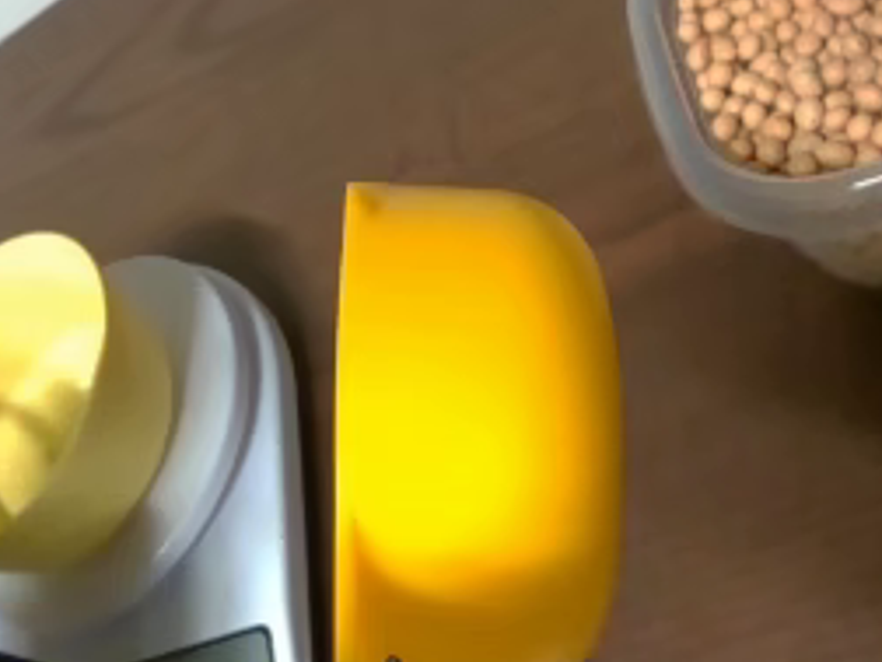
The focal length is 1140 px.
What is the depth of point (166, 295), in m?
0.411
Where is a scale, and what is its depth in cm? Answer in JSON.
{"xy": [173, 614], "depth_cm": 36.6}
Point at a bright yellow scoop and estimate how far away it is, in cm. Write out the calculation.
Location: (477, 432)
Edge pixels: (337, 467), (621, 467)
Size in the image = 621 - 337 = 284 px
Physical size ≈ 2.9 cm
Distance = focal length * physical size / size in the image = 1140 * 2.9 / 284 = 11.6 cm
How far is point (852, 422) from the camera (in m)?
0.288
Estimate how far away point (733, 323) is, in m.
0.319
